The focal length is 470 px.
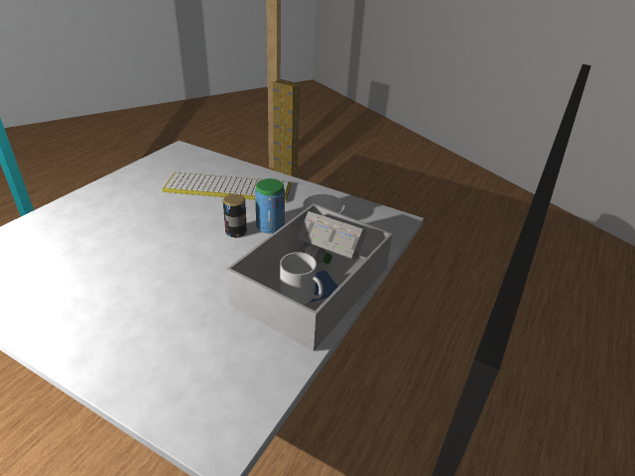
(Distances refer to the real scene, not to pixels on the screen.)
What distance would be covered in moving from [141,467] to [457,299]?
1.608 metres

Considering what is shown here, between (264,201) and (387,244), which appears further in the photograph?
(264,201)

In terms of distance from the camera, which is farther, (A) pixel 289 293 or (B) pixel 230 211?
(B) pixel 230 211

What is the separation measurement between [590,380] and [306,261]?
155.0 cm

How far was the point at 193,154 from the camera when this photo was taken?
188.5 centimetres

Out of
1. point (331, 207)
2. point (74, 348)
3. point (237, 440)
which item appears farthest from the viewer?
point (331, 207)

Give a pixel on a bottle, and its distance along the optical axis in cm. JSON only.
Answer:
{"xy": [317, 253], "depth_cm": 132.8}

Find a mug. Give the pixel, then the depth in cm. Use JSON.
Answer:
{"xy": [302, 283], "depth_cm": 115.8}

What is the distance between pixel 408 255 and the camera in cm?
268.3

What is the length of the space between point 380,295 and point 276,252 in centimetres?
121.3

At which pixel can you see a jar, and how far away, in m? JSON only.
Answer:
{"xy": [270, 205], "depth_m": 1.397}

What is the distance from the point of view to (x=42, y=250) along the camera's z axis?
52.89 inches

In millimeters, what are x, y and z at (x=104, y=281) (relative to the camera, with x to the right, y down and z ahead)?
(-567, 115, 1251)

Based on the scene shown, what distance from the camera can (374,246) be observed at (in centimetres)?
133.1

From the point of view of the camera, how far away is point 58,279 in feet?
4.095

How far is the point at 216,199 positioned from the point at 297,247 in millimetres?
394

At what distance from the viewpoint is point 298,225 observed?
1347 millimetres

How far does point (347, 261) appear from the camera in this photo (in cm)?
136.4

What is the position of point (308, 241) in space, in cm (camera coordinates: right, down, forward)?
(-2.6, 1.0, 131.5)

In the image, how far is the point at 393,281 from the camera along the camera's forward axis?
2.492 m

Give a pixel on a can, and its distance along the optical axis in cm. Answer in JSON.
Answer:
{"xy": [235, 215], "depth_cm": 138.6}
